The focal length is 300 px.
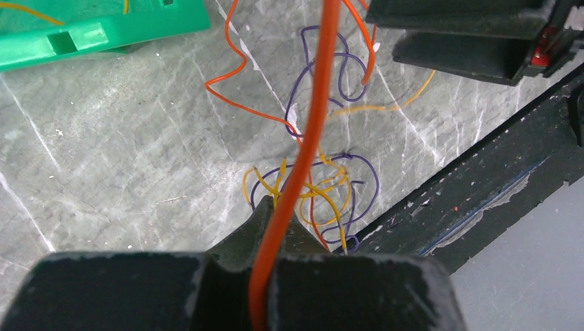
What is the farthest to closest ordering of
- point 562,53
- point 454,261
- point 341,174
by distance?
point 454,261
point 341,174
point 562,53

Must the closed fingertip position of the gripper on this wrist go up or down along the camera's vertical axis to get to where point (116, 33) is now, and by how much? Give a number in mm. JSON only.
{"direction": "up", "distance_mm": 67}

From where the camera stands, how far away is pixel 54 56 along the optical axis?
4.15 inches

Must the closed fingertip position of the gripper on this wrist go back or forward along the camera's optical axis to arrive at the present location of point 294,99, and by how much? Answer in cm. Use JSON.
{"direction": "forward", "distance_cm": 6.8}

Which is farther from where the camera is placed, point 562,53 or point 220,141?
point 220,141

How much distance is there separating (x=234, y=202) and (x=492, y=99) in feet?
0.822

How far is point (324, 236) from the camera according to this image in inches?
10.42

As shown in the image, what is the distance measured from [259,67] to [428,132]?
6.29 inches

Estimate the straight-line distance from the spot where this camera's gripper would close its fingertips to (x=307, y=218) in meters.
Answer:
0.109

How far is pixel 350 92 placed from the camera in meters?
0.229

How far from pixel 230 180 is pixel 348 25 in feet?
0.463

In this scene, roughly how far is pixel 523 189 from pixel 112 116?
0.392 meters

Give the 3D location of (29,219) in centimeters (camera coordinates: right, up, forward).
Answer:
(-16.9, -3.4, 19.0)

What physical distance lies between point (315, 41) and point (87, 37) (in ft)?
0.471

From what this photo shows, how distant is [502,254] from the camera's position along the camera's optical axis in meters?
0.346

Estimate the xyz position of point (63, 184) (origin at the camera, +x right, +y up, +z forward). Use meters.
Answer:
(-0.147, -0.011, 0.189)

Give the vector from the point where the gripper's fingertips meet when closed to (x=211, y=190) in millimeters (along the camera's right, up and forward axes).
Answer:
(-53, 0, 71)

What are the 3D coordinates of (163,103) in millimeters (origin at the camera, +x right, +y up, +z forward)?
(-83, 41, 192)

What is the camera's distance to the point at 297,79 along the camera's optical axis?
214 mm

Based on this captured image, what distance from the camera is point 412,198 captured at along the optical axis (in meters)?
0.282

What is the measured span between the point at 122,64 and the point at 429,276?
201 millimetres

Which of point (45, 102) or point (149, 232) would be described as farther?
point (149, 232)

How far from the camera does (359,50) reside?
22.0cm

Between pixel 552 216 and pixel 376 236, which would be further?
pixel 552 216

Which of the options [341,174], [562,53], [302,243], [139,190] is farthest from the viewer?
[341,174]

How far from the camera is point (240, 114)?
0.209 m

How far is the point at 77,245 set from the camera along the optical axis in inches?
8.02
